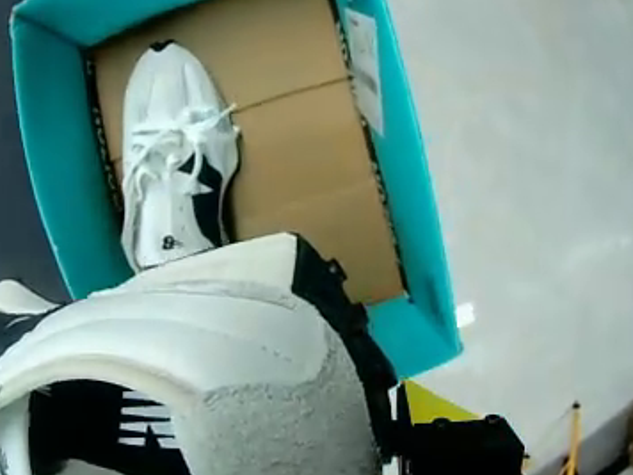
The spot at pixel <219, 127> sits 32.2 centimetres from the camera.
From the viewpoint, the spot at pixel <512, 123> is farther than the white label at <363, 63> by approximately 90.4 centimetres.
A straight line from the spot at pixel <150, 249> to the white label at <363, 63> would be 23.3 centimetres long.
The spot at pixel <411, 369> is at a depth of 29.2 centimetres.
